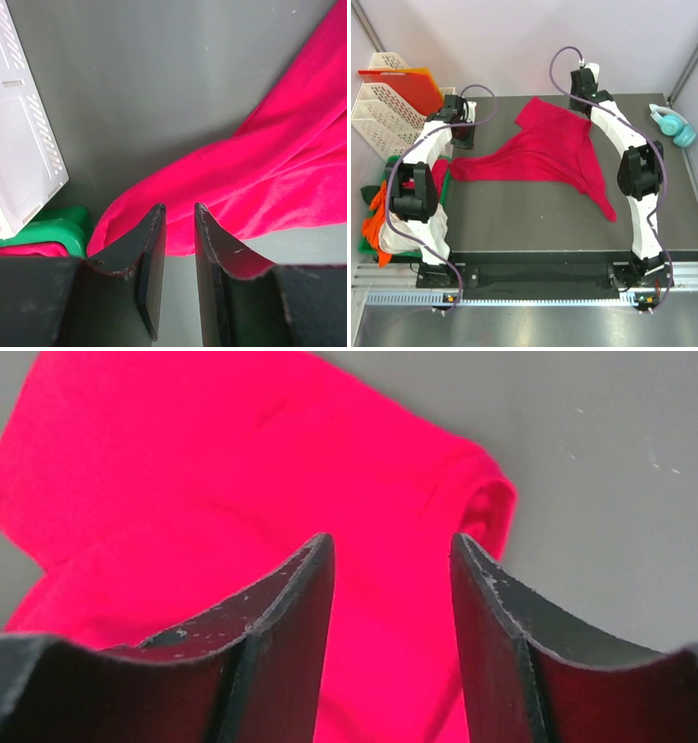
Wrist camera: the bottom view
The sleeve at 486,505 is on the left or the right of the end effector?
Right

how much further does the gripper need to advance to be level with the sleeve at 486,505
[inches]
3.6 in

